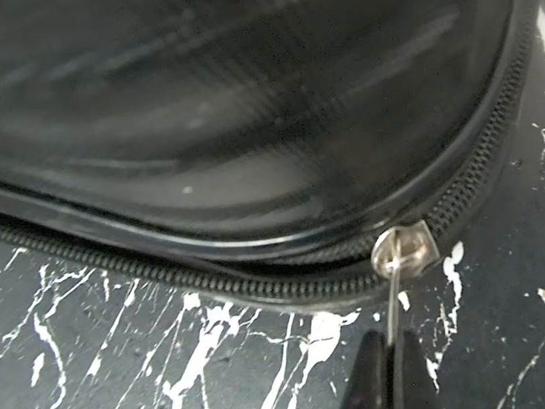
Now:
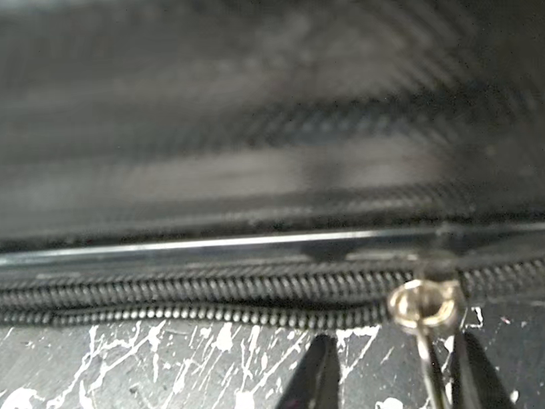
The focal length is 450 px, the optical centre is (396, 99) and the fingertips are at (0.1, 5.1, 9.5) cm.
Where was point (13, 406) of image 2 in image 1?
out of view
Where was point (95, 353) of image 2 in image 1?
[46, 288]
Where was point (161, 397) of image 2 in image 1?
[114, 313]
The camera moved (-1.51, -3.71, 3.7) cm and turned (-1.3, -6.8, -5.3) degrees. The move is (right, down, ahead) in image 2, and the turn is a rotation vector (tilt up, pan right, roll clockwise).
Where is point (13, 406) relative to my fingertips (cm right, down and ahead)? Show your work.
Match in image 1: out of view, so can't triangulate
Estimated depth ≈ 18.2 cm
Right of the camera ≈ -15.6 cm
Down from the camera ≈ 11.7 cm
Offset = (right, down, depth) - fingertips = (-15.6, 11.7, 18.2) - (0.1, 5.1, 9.5) = (-15.7, 6.6, 8.7) cm
Is that point where the fingertips would close? no
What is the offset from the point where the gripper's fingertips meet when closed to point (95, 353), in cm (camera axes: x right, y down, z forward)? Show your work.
Match in image 1: (46, 288)
Lens distortion: small
With the camera's turn undone = (46, 288) rotated by (1.3, 6.8, 5.3) degrees = (113, 234)
Disparity in y = 234 - 353 = -119 px
Pixels from centre = 234 - 99 = 135 px
Depth = (focal length * move down - pixels from centre * move ahead) / disparity = (450 * (-3.71) - 135 * 3.7) / (-119) = (-1669.5 - 499.5) / (-119) = -2169 / (-119) = 18.2 cm
Right of the camera ≈ -12.2 cm
Down from the camera ≈ 9.6 cm
Offset = (right, down, depth) - fingertips = (-12.2, 9.6, 18.2) - (0.1, 5.1, 9.5) = (-12.3, 4.5, 8.7) cm
Is that point where the fingertips would close? no
